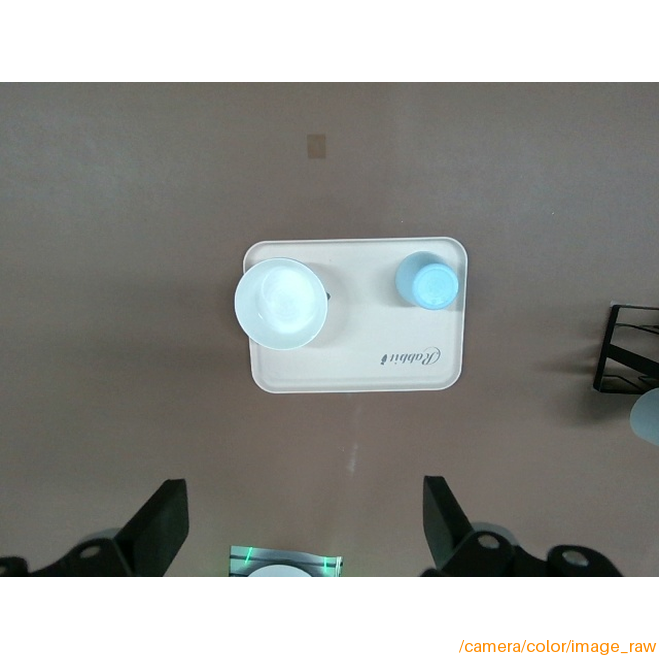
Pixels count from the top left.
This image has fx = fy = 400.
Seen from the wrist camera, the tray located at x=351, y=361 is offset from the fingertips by 3.7 centimetres right.
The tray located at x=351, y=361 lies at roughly 58.9 centimetres from the camera.
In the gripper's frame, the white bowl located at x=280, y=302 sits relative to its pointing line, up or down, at 7.2 centimetres up.
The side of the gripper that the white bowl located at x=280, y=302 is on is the left.
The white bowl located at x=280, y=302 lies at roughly 55.1 centimetres from the camera.
